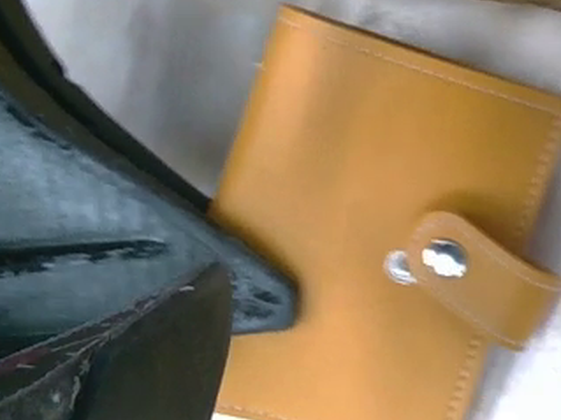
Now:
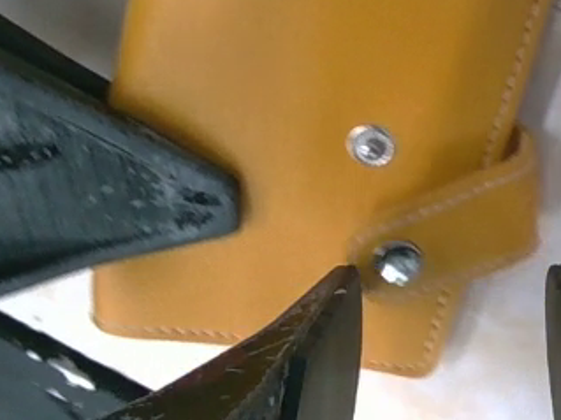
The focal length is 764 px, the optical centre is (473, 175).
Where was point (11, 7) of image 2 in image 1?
[150, 140]
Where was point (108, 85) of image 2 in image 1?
[209, 203]
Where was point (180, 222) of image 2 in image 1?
[247, 314]
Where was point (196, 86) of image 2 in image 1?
[281, 208]
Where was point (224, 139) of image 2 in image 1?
[297, 250]
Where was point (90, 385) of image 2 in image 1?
out of view
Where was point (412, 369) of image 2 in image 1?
out of view
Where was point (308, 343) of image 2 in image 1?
on the gripper
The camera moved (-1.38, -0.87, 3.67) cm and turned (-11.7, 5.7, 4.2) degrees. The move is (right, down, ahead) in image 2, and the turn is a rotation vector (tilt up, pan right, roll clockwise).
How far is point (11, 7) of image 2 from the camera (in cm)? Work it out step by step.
In image 1: (150, 140)
Lens distortion: too large to triangulate
Depth ≈ 18.4 cm
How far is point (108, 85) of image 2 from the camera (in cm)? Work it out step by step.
In image 1: (209, 203)
Lens distortion: small
With the camera's turn undone = (209, 203) rotated by (11.7, -5.7, -4.2) degrees = (114, 67)
Shift in y = 67 − 85 = -18 px
Pixels from centre = 67 − 175 = -108 px
Depth = (focal length × move down − pixels from centre × move ahead) ÷ shift = (764 × (-0.87) − (-108) × 3.67) ÷ (-18) = (-664.68 − (-396.36)) ÷ (-18) = -268.32 ÷ (-18) = 14.9 cm
